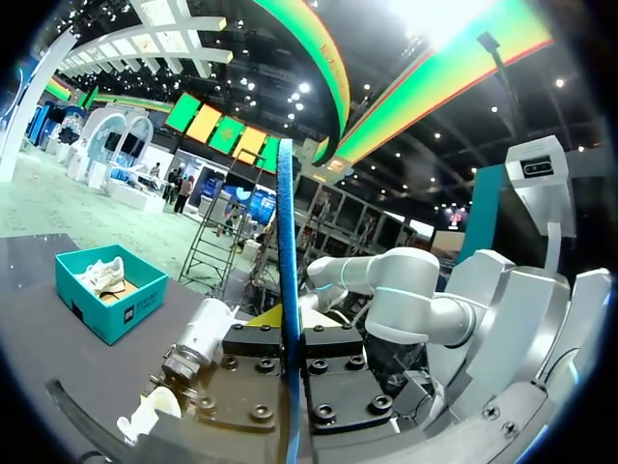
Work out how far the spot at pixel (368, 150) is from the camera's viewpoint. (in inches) 219.5 inches
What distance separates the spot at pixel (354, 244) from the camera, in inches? 96.7 inches
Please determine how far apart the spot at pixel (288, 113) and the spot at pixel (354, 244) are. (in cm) 534.5 centimetres
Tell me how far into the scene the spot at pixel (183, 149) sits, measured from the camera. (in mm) 5916 millimetres
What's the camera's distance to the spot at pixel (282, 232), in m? 0.091 metres
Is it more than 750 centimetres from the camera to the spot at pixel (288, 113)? No
